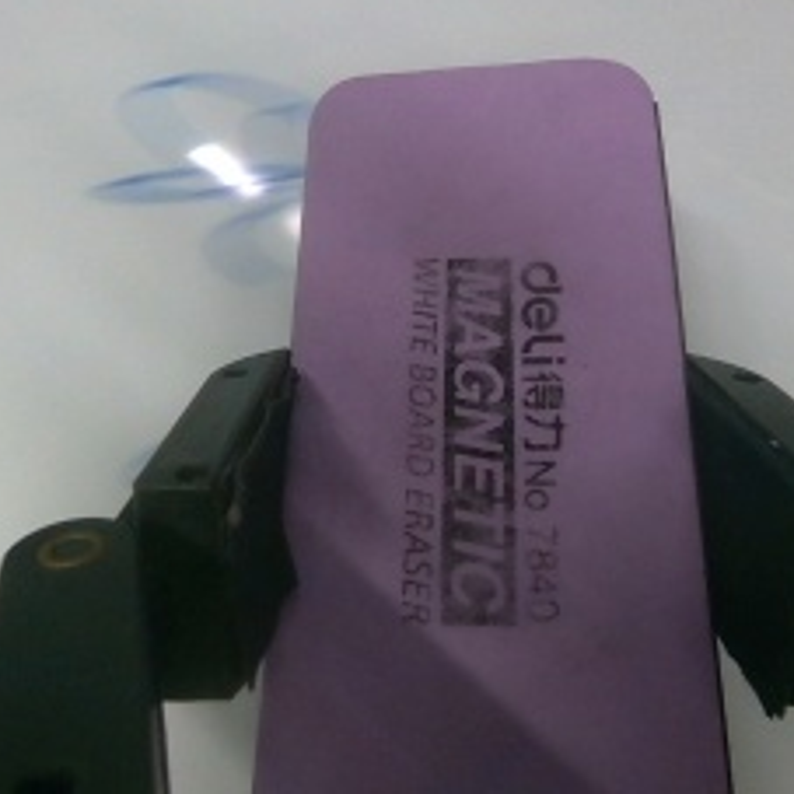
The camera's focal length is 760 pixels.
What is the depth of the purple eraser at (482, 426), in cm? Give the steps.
Actual size ~ 4.3 cm
Edges: (295, 426), (687, 426)
Size in pixels = 687 - 295 = 392 px
Depth = focal length * actual size / size in pixels = 760 * 4.3 / 392 = 8.3 cm
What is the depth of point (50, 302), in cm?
13.3
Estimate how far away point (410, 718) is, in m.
0.077
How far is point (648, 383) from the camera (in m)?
0.083
